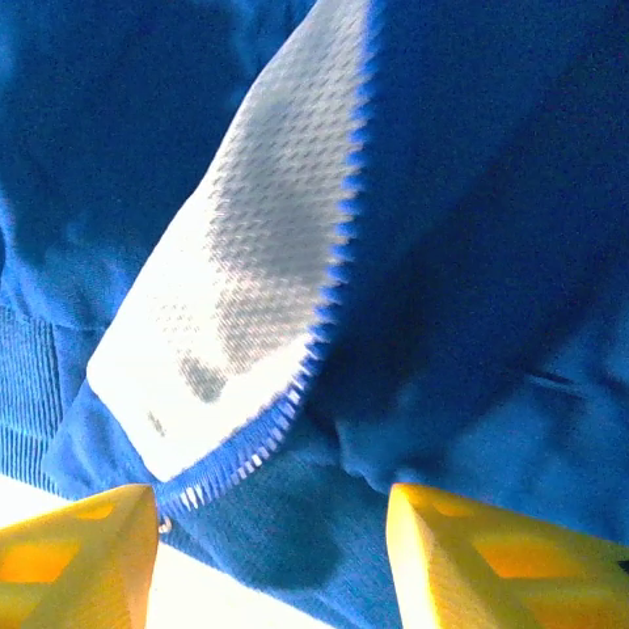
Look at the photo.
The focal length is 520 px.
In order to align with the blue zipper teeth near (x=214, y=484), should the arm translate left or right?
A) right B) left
B
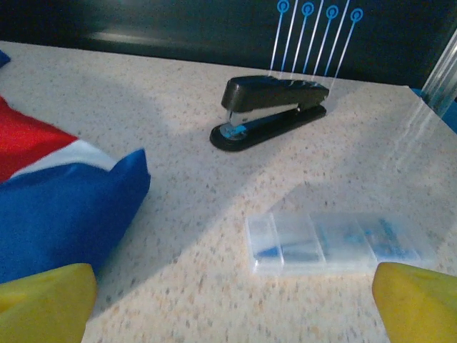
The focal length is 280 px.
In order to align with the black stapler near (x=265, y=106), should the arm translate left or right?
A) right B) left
A
